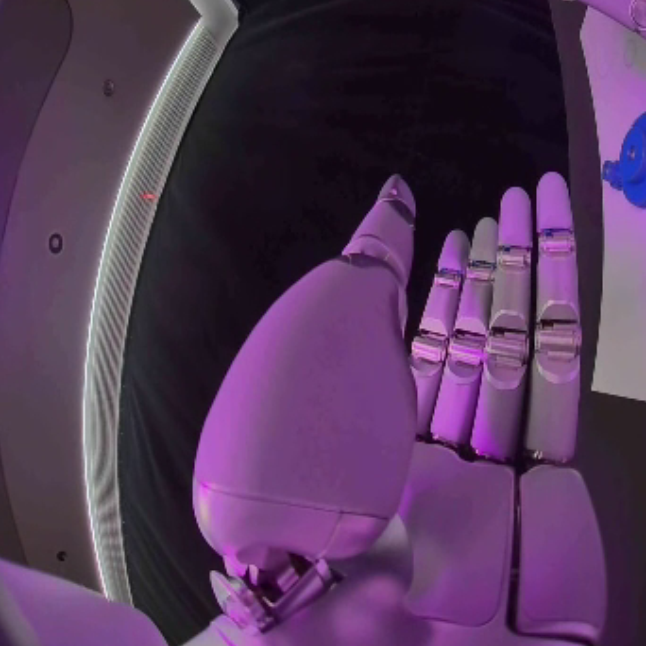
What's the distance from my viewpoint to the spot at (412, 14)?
approximately 0.525 m
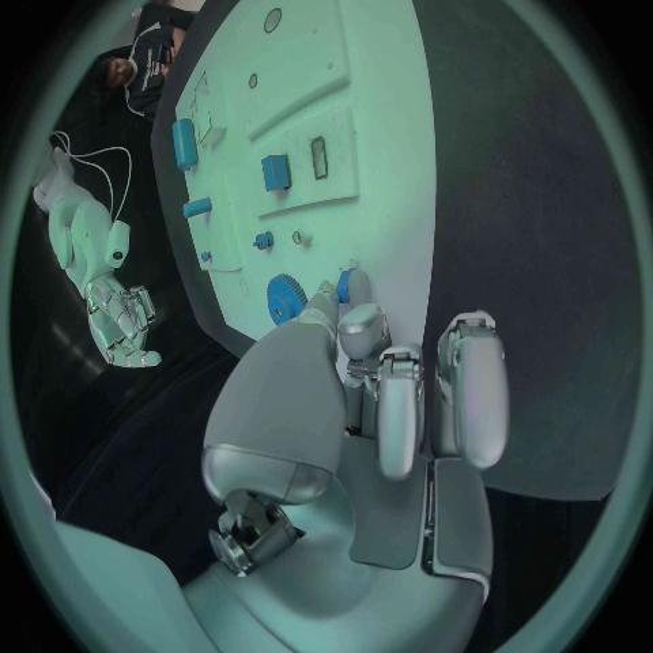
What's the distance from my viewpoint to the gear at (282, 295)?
approximately 0.189 m
